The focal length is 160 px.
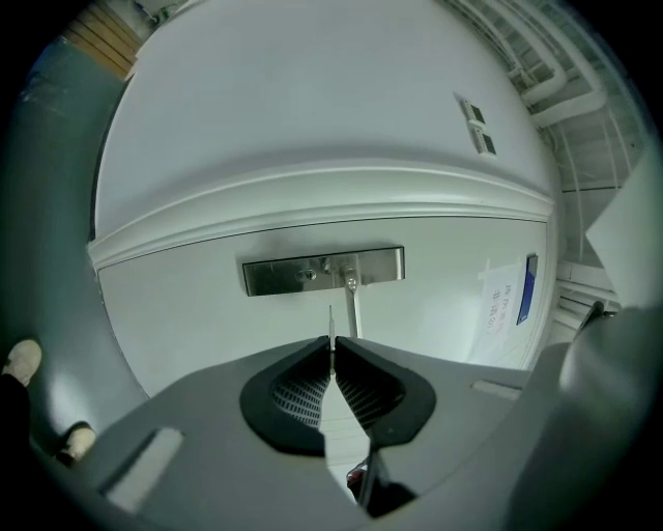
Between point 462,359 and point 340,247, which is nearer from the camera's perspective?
point 340,247

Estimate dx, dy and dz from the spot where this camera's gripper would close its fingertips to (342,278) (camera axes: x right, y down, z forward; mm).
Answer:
(10, -25, 176)

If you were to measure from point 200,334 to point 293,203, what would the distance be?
0.360m

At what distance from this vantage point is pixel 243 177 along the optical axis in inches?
8.95

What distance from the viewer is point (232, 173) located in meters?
0.226

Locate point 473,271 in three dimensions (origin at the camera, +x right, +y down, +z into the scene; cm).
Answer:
(36.4, 2.2, 32.4)

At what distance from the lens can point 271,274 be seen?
272 mm

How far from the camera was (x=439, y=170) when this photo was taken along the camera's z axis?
0.833 ft

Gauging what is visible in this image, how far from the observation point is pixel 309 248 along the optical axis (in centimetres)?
27.7

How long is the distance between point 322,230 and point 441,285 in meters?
0.295

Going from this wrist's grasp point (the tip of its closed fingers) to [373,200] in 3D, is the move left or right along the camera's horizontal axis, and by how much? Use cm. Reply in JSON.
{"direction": "right", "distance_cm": 6.5}

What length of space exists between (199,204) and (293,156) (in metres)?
0.196

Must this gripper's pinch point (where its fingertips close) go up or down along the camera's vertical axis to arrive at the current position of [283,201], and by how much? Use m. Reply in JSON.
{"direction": "up", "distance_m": 0.158}

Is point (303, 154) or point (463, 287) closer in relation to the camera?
point (303, 154)

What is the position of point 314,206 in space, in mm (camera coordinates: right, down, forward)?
(-32, -97, 262)

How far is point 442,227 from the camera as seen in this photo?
0.301m

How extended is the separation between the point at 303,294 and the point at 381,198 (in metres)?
0.231

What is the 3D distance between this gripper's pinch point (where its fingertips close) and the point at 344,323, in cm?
21.1

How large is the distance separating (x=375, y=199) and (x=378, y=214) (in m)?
0.028

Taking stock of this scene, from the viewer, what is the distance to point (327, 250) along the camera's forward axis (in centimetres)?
28.2

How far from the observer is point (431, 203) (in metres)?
0.282

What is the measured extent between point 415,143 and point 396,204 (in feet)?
0.495

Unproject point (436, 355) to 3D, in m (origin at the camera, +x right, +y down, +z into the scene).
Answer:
(0.281, 0.251, 0.343)

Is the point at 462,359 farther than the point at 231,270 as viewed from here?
Yes

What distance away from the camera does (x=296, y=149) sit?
239 millimetres
